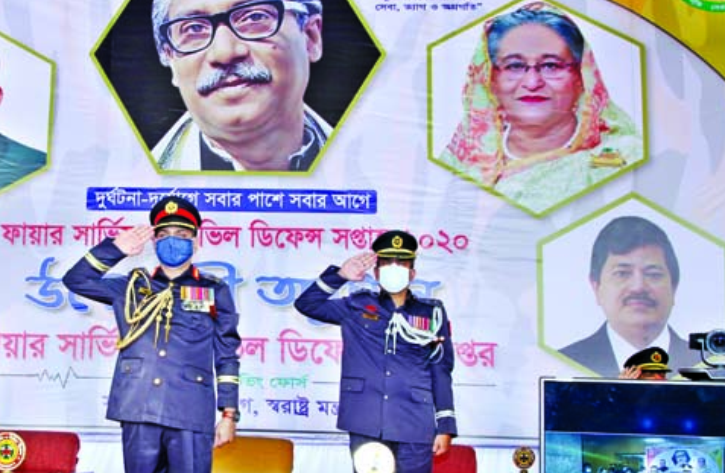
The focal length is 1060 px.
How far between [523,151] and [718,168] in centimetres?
115

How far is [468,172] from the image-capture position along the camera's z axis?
649cm

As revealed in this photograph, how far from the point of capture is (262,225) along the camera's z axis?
6.45 m

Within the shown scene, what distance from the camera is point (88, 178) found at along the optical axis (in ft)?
21.3

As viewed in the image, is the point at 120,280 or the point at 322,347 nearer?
the point at 120,280

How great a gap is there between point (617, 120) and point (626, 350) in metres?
1.38

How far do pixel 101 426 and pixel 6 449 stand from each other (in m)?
2.59

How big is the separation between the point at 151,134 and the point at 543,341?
2.69m

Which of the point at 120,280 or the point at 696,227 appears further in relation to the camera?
the point at 696,227

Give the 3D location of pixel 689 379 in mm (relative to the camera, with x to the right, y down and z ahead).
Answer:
(1080, 474, 3557)

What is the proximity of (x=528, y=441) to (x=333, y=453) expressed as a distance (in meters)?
1.14

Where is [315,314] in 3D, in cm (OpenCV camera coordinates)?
(-21, 34, 463)

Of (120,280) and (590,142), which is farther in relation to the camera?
(590,142)

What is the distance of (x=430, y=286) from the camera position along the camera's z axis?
6398 millimetres

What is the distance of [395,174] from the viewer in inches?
256

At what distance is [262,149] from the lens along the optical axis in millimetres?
6524

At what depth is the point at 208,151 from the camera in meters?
6.52

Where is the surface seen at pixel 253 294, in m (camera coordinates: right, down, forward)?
(-0.66, 0.35, 6.40)

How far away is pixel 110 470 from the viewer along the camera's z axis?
617 centimetres

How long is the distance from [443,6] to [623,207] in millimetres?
1653

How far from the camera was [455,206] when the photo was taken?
646cm
